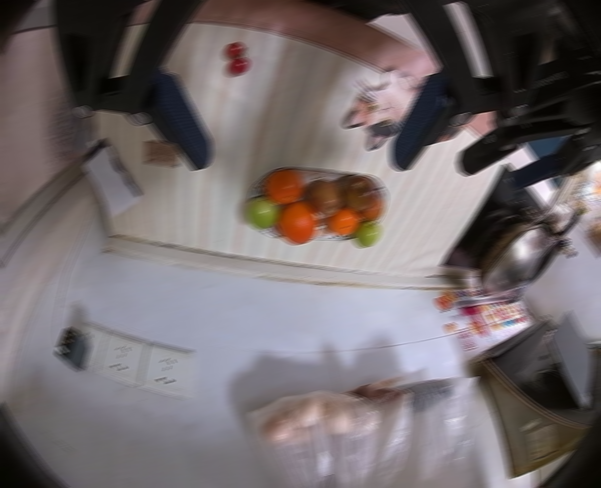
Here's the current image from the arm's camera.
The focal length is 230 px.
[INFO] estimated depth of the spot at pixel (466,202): 525 mm
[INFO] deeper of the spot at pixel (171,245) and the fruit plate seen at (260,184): The spot at pixel (171,245)
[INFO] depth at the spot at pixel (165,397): 253 mm
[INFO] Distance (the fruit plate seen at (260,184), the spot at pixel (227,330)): 282 mm
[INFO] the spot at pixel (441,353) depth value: 473 mm
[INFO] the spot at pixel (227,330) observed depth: 399 mm
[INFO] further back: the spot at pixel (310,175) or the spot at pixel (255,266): The spot at pixel (255,266)
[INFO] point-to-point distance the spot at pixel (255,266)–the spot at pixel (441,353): 543 mm
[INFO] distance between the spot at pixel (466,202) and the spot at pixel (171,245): 786 mm
